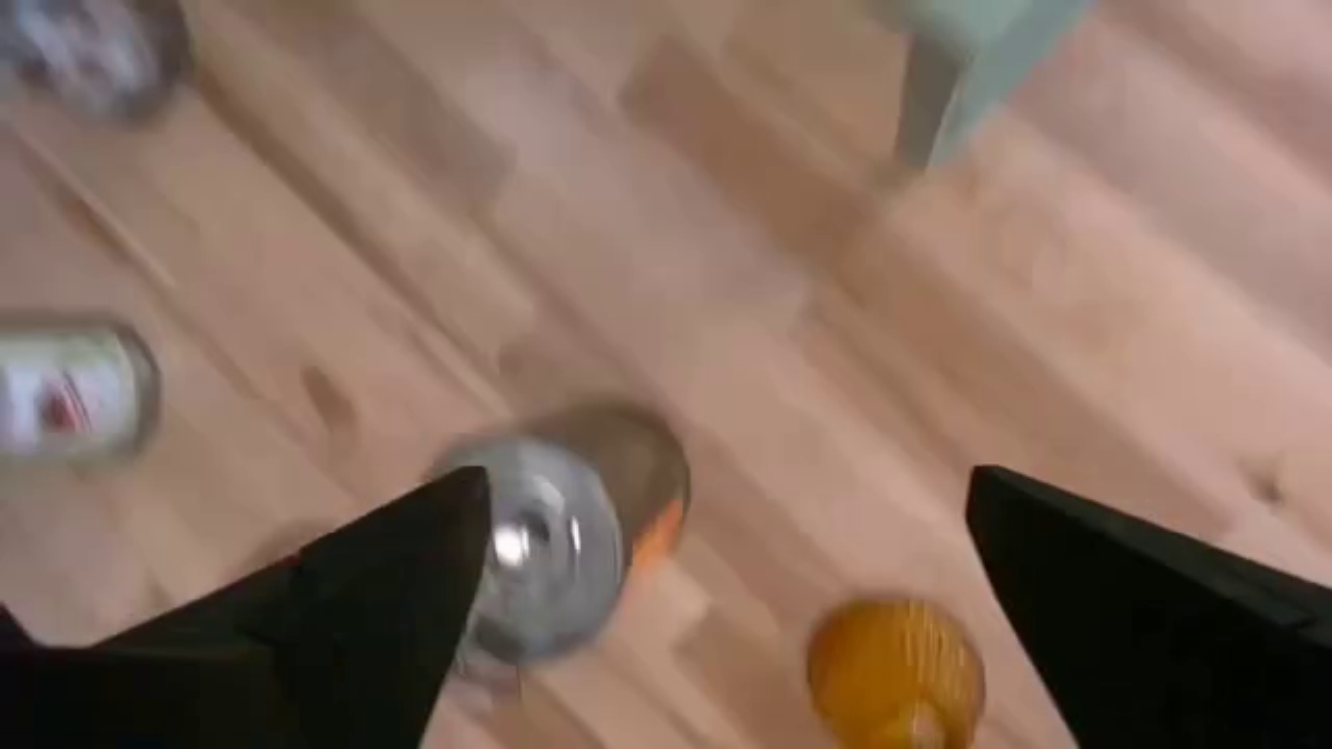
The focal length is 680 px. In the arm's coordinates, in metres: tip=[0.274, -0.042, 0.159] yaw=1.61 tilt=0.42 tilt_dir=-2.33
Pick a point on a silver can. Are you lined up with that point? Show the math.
Silver can: at (546, 529)
Where the gripper would land: (832, 397)
Error right in the image ~ -0.075 m
Error up in the image ~ -0.034 m
Image right, in the arm's axes = (cos(yaw), sin(yaw)) = (cos(1.61), sin(1.61)) = (-0.039, 0.999)
Image up, in the arm's axes = (-sin(yaw), cos(yaw)) = (-0.999, -0.039)
Move = error right * image right + error up * image up = -0.075 * (-0.039, 0.999) + (-0.034) * (-0.999, -0.039) = (0.037, -0.074) m
Target = tip + move = (0.274, -0.042) + (0.037, -0.074) = (0.311, -0.116) m
Distance to move = sqrt(0.037**2 + (-0.074)**2) = 0.083 m
Lined up (within 0.02 m)? 0.083 >= 0.02, so no
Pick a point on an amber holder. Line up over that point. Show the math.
Amber holder: at (895, 670)
Where the gripper would land: (832, 397)
Error right in the image ~ 0.027 m
Error up in the image ~ -0.099 m
Image right, in the arm's axes = (cos(yaw), sin(yaw)) = (cos(1.61), sin(1.61)) = (-0.039, 0.999)
Image up, in the arm's axes = (-sin(yaw), cos(yaw)) = (-0.999, -0.039)
Move = error right * image right + error up * image up = 0.027 * (-0.039, 0.999) + (-0.099) * (-0.999, -0.039) = (0.098, 0.031) m
Target = tip + move = (0.274, -0.042) + (0.098, 0.031) = (0.372, -0.011) m
Distance to move = sqrt(0.098**2 + 0.031**2) = 0.103 m
Lined up already (within 0.02 m)? 0.103 >= 0.02, so no
